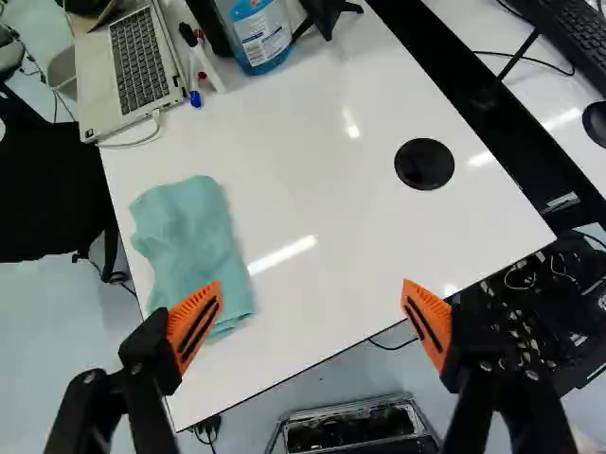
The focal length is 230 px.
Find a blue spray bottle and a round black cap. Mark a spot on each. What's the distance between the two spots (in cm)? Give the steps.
Blue spray bottle: pixel (258, 33), depth ~ 35.2 cm
Round black cap: pixel (424, 164), depth ~ 34.5 cm
Gap in the image plane ~ 33.2 cm
Depth gap = 35.2 - 34.5 = 0.7 cm
Distance = sqrt(gap in the image plane**2 + depth gap**2) = sqrt(33.2**2 + 0.7**2) = 33.2 cm
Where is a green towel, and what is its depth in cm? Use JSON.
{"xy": [192, 248], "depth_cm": 32.1}
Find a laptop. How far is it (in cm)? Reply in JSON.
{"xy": [137, 61], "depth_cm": 44.8}
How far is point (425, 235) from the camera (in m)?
0.322
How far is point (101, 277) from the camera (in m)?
1.124
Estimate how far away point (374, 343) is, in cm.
102.5
